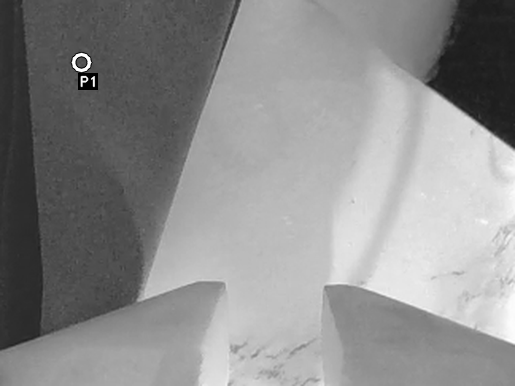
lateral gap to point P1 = 24 millimetres left.
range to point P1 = 77 millimetres.
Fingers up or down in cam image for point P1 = Up.
